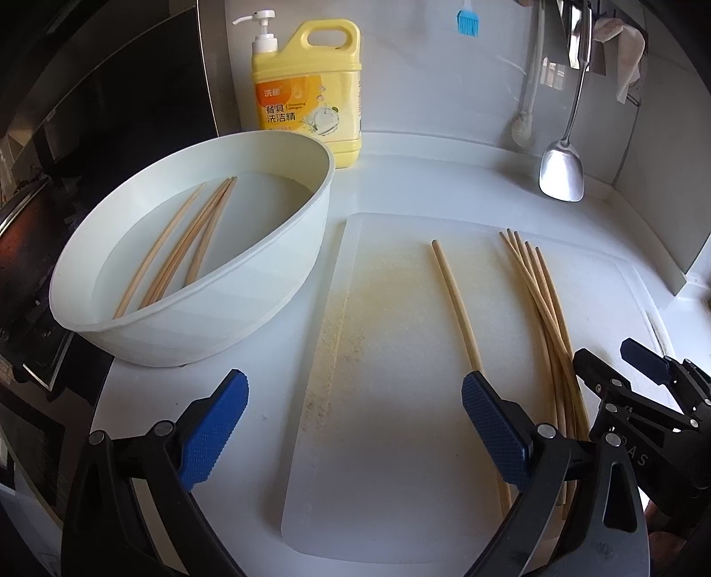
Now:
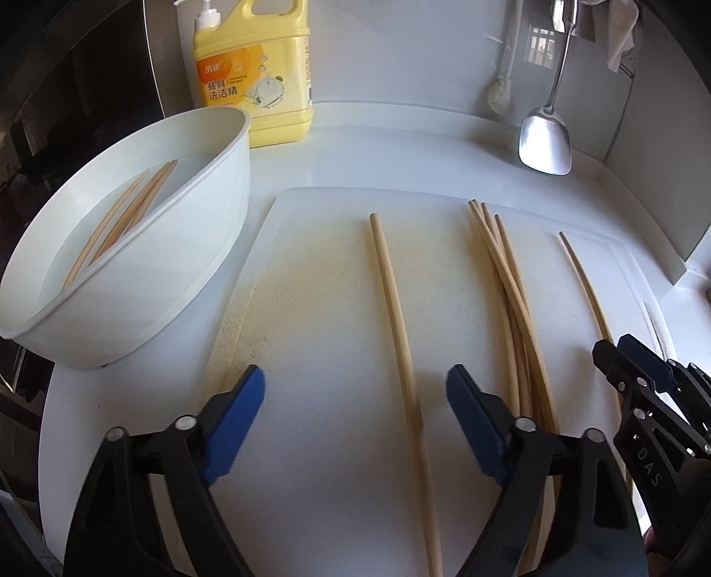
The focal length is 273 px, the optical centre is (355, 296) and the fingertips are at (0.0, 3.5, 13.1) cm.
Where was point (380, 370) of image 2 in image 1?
[453, 365]
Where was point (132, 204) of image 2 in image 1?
[198, 215]
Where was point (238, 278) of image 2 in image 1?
[325, 287]
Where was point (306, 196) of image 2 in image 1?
[373, 221]
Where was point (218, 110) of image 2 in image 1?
[286, 136]
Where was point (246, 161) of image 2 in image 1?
[328, 192]
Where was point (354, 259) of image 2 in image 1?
[424, 276]
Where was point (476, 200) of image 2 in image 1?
[509, 229]
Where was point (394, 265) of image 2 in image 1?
[457, 281]
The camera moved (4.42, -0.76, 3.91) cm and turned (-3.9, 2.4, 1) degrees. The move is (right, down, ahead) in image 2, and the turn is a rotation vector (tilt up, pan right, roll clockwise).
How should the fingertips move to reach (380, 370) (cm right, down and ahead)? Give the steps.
Same point in image 1: (453, 365)
Lens distortion: too large to triangulate
Depth: about 12.3 cm
Right of the camera = (x - centre x) * depth / focal length = (380 - 355) * 12.3 / 273 = 1.1 cm
Down from the camera = (y - centre y) * depth / focal length = (370 - 296) * 12.3 / 273 = 3.3 cm
From the fingertips = (right, down, depth) - fingertips = (1.1, 3.3, 12.3) - (0.0, 3.5, 13.1) = (1.1, -0.2, -0.8) cm
Would closing now pinch that exact spot? yes
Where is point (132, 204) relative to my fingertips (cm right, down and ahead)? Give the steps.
Same point in image 1: (198, 215)
Lens distortion: too large to triangulate
Depth: about 18.9 cm
Right of the camera: about -21.9 cm
Down from the camera: about -9.1 cm
From the fingertips = (right, down, depth) - fingertips = (-21.9, -9.1, 18.9) - (0.0, 3.5, 13.1) = (-21.9, -12.6, 5.8) cm
Would closing now pinch that exact spot? no
